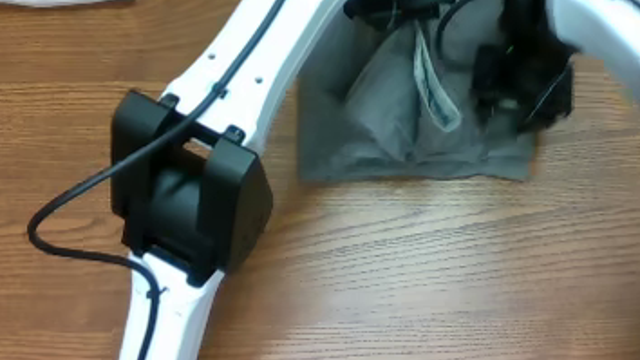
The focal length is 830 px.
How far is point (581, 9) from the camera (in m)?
0.628
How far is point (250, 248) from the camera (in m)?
0.573
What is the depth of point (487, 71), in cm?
82.8
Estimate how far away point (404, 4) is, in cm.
73.0
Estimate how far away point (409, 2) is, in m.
0.729
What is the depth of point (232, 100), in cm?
49.9
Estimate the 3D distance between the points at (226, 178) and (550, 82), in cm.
40.9
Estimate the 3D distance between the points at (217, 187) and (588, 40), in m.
0.312
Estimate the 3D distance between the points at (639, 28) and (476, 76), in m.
0.261
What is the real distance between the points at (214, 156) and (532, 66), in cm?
38.2
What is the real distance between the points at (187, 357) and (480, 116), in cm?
36.9
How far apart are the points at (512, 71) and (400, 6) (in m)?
0.139
